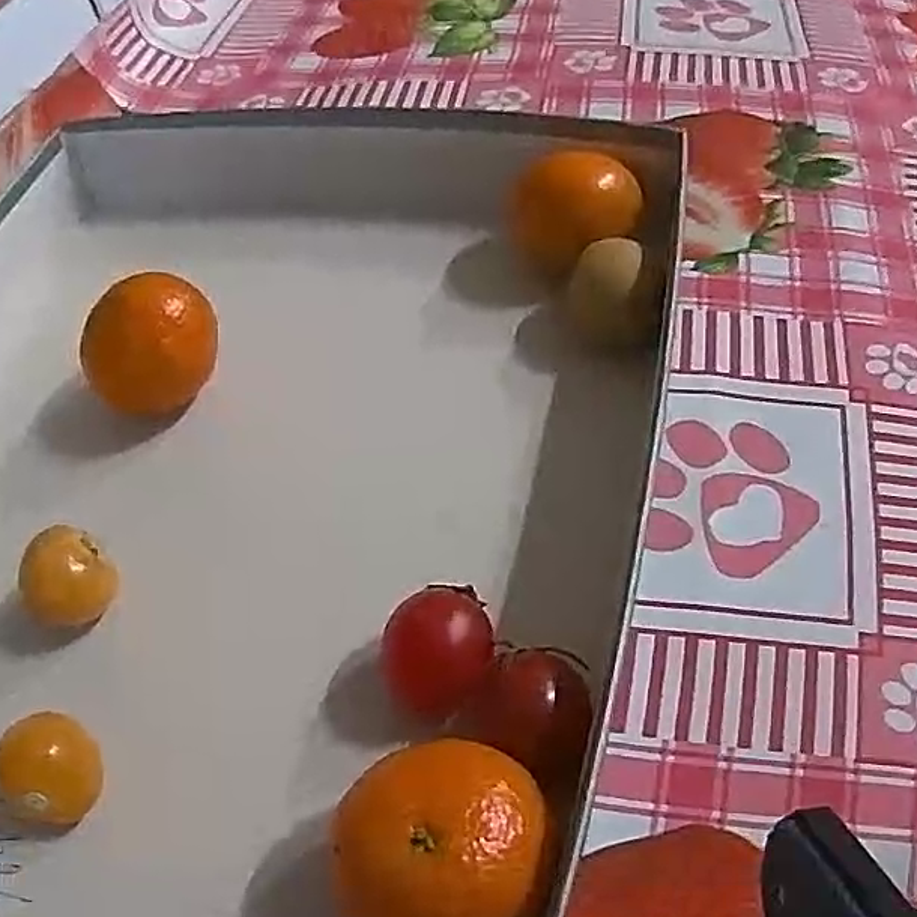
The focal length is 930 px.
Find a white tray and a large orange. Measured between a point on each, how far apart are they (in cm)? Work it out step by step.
White tray: pixel (408, 420), depth ≈ 23.3 cm
Large orange: pixel (441, 854), depth ≈ 14.1 cm
Gap in the image plane ≈ 8.0 cm
Depth gap = 23.3 - 14.1 = 9.2 cm
Total distance = √(gap in the image plane² + depth gap²) = √(8.0² + 9.2²) = 12.2 cm
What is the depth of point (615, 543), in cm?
20.2
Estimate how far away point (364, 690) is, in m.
0.19
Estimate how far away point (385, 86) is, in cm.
33.4
